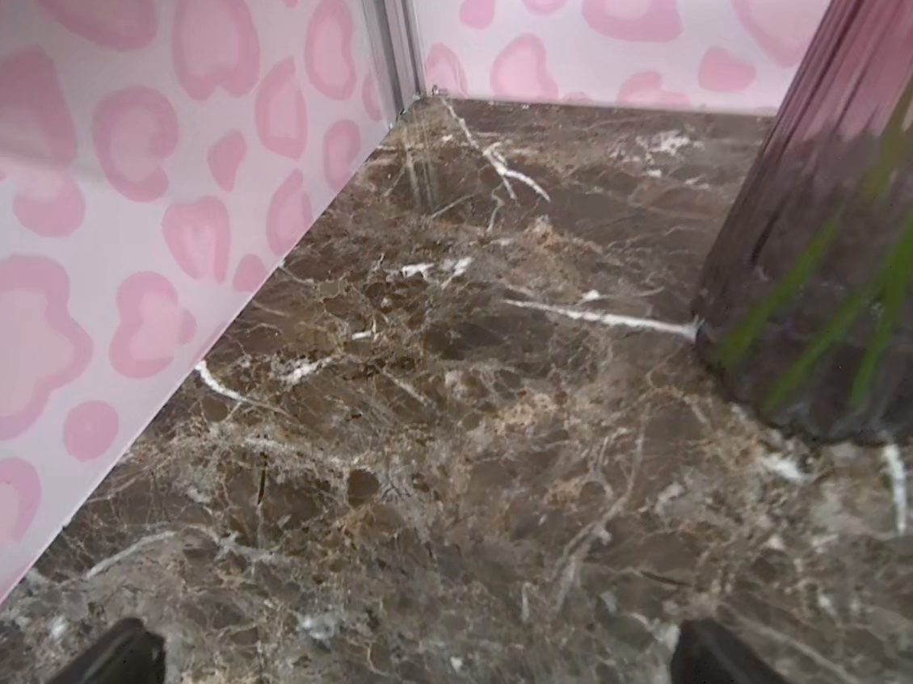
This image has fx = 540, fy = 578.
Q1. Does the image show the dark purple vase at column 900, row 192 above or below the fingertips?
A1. Above

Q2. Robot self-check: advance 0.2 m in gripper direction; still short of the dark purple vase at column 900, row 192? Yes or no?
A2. No

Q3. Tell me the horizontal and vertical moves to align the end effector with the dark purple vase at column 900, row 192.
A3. Right 0.14 m, up 0.05 m

